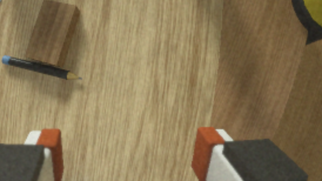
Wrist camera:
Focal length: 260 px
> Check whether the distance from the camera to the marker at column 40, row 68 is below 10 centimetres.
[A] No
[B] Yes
A
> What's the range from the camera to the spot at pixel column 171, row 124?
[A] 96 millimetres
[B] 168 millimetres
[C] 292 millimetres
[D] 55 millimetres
C
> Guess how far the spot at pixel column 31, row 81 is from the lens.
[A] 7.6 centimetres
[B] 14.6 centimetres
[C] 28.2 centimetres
C
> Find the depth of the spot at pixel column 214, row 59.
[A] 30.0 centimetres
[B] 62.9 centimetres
A
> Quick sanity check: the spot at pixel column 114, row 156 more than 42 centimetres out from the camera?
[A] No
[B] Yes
A
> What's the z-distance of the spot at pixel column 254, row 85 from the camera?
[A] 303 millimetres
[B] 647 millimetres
A
